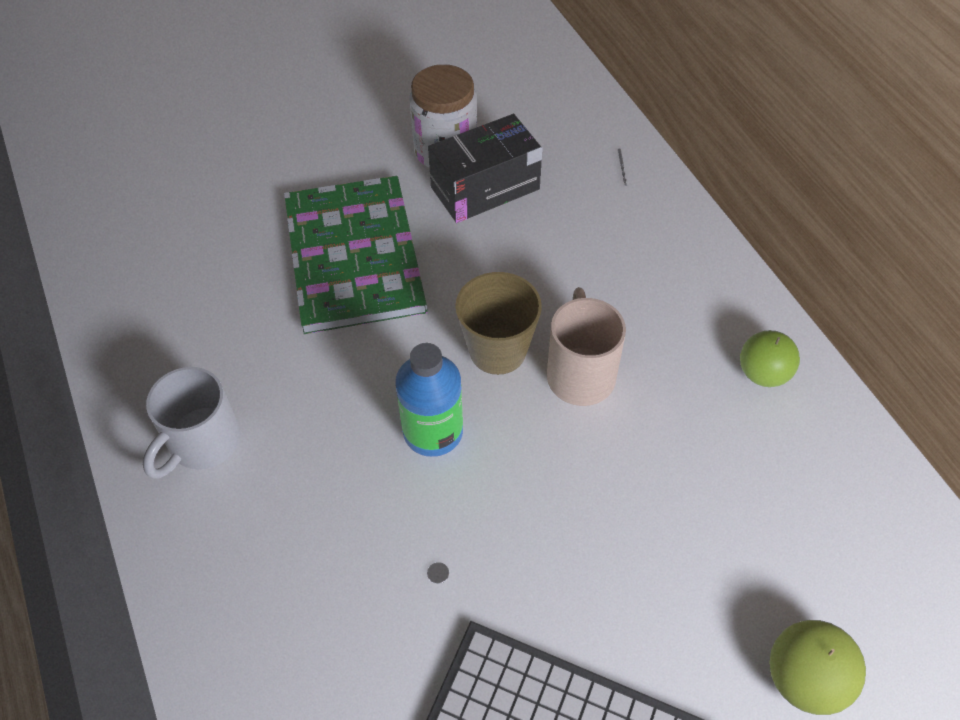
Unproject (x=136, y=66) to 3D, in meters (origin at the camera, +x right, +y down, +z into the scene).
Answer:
(-0.479, -0.409, 1.332)

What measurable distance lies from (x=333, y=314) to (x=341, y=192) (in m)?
0.187

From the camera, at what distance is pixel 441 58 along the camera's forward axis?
52.62 inches

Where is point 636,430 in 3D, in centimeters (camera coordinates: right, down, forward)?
(16.4, 7.4, 100.1)

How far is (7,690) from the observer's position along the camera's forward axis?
1722 millimetres

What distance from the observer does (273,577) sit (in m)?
0.914

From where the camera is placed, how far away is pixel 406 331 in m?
1.074

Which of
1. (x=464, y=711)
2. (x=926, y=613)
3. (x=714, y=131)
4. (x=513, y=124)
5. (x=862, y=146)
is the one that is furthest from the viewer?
(x=714, y=131)

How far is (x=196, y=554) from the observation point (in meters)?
0.927

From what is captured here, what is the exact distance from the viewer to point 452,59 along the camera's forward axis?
1335 mm

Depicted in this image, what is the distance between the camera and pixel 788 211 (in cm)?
149.8

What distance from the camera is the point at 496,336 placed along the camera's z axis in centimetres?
106.5

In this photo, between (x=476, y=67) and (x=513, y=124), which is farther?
(x=476, y=67)

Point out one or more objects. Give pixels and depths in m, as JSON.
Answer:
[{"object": "cup", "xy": [498, 317], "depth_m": 1.059}, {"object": "box", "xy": [485, 167], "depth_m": 1.117}]

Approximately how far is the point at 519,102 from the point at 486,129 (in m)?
0.155

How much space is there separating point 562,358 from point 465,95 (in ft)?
1.210

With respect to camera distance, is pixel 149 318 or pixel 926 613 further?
pixel 149 318

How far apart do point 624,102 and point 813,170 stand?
327 millimetres
